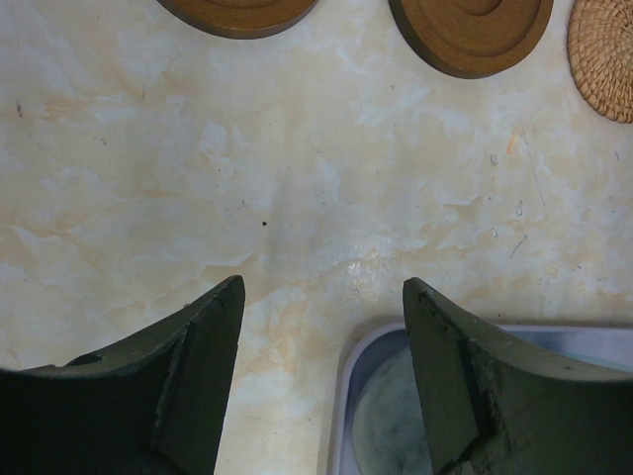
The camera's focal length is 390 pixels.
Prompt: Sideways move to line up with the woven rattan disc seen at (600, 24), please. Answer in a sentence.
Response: It comes to 7.3 inches to the right.

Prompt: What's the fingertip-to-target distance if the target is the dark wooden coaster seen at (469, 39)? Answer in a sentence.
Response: It's 7.1 inches.

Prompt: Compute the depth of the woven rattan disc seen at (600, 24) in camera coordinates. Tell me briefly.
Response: About 10.1 inches.

